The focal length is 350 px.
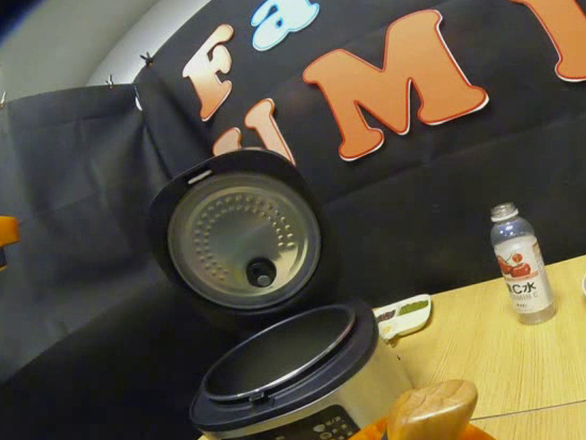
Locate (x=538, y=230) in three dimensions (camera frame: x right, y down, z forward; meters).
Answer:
(0.475, 0.009, 0.550)

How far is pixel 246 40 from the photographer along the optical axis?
0.880 meters

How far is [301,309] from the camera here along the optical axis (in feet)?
1.469

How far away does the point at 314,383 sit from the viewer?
10.46 inches

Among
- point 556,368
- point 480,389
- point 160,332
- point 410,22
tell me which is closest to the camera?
point 556,368

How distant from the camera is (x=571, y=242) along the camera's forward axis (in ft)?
1.673

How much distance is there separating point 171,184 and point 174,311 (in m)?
0.707

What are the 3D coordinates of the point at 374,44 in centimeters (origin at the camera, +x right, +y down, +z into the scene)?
(13.5, -44.6, 66.1)

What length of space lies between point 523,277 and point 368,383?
0.269m

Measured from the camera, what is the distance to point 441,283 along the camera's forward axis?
70.8cm

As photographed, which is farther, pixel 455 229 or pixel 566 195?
pixel 455 229

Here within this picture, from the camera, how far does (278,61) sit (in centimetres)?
82.7

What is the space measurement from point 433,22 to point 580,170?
0.460m

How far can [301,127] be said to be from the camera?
2.713ft

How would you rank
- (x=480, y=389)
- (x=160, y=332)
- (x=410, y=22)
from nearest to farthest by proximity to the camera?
(x=480, y=389) < (x=410, y=22) < (x=160, y=332)

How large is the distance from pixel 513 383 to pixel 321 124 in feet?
2.336

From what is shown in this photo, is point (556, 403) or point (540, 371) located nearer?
point (556, 403)

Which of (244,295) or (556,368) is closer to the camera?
(556,368)

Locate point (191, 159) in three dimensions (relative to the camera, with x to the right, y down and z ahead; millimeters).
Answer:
(-356, -233, 1122)

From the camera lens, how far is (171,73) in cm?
111.9

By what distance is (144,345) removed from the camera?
848mm

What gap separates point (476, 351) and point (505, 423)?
0.585ft

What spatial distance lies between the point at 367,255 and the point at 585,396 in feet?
2.096
